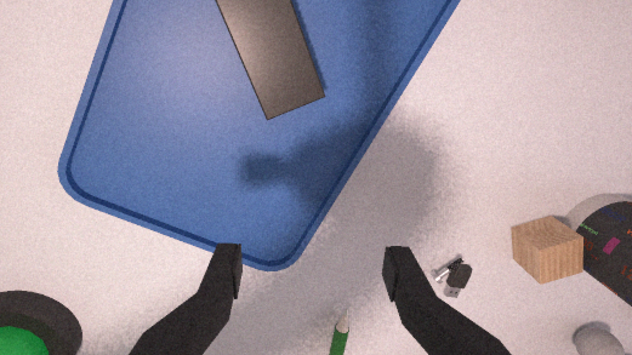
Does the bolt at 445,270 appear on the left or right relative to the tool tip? right
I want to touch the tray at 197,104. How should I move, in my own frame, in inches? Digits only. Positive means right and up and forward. -3.0, 1.6, 4.3
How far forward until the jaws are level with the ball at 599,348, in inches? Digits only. 4.3
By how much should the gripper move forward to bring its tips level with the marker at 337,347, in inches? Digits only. 4.0
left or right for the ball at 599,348 right
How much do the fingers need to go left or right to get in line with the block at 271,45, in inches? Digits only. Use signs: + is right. -0.9
